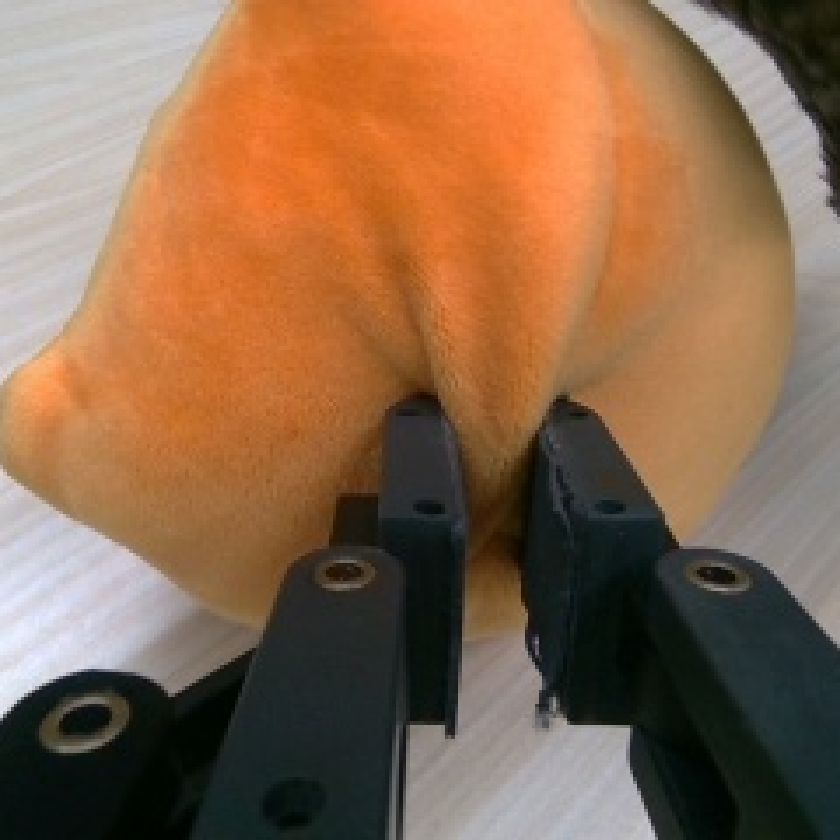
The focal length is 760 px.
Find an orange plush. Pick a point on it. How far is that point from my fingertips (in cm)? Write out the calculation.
Where the fingertips would meet: at (485, 470), depth ≈ 11.4 cm
Orange plush: at (453, 204), depth ≈ 10.2 cm
Forward = object depth − fingertip depth = 10.2 − 11.4 = -1.2 cm
Right of the fingertips ≈ -0.5 cm
Down from the fingertips ≈ -3.6 cm
Total distance = √(forward² + right² + down²) = √((-1.2)² + (-0.5)² + (-3.6)²) = 3.8 cm
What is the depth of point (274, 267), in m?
0.10
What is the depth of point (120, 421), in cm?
10.3
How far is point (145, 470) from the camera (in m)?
0.10
